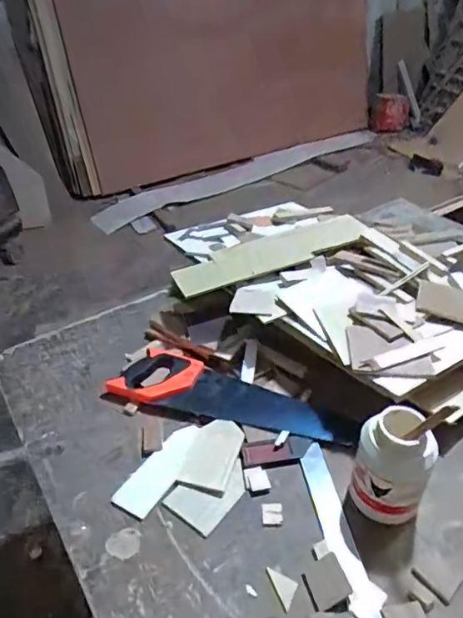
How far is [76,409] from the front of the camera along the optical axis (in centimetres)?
87.0

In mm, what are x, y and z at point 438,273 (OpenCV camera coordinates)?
(399, -69, 967)

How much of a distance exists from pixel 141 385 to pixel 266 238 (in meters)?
0.434

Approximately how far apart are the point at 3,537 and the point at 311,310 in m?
1.235

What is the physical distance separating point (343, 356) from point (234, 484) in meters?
0.259

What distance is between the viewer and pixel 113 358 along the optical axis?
0.983m

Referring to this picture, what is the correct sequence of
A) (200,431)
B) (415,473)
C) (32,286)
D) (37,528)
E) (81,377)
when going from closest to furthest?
(415,473) → (200,431) → (81,377) → (37,528) → (32,286)

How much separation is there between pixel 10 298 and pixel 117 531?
1951 millimetres

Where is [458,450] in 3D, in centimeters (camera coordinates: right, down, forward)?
(36.1, 22.5, 80.1)

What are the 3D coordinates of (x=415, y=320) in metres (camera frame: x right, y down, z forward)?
(0.308, 0.020, 0.840)

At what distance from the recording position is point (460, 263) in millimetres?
971

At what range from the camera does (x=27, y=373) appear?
0.943m

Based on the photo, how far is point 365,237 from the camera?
1030 mm

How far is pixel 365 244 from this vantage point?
101.9 centimetres

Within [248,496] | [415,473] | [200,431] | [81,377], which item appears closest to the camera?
[415,473]

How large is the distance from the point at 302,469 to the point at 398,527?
15.2 cm

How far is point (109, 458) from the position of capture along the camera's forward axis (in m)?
0.792

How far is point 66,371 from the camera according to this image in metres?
0.936

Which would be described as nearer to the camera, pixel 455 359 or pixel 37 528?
pixel 455 359

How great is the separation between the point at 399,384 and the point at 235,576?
1.175 ft

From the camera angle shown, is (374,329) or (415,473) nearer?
(415,473)

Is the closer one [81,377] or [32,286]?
[81,377]

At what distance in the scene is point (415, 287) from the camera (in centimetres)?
94.0
